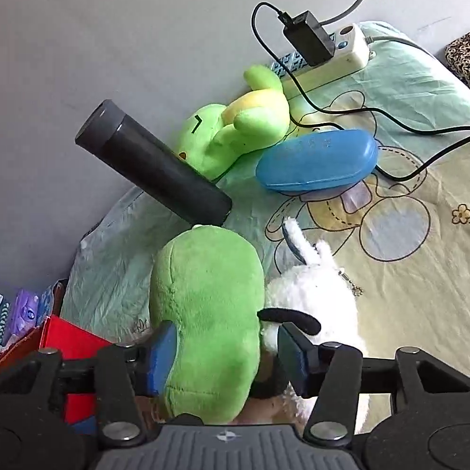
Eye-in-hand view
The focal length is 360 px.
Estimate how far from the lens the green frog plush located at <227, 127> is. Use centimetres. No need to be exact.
The green frog plush located at <227, 127> sits about 43 cm away.
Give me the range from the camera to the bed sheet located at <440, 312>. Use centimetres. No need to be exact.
The camera is 22 cm from the bed sheet located at <440, 312>.
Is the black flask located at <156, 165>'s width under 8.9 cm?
Yep
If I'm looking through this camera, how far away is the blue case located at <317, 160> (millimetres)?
About 349 mm from the camera.
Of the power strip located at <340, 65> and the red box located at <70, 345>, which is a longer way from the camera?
The power strip, by depth.
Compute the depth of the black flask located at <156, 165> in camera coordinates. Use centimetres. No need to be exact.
About 39 cm.
